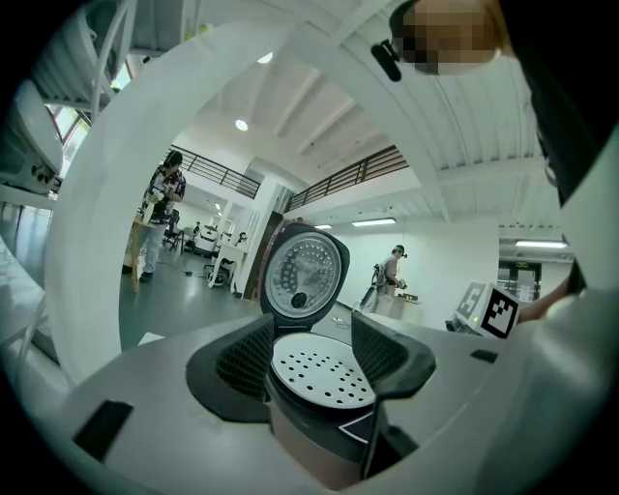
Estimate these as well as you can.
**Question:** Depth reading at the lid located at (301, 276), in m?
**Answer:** 0.37m

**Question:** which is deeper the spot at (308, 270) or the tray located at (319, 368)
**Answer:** the spot at (308, 270)

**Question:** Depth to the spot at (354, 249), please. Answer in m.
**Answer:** 4.16m

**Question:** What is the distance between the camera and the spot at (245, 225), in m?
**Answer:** 3.68m

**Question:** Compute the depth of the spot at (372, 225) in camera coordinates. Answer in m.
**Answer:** 3.89m

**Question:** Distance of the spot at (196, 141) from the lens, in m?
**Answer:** 4.40m

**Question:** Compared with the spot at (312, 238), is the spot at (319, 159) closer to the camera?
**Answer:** nope

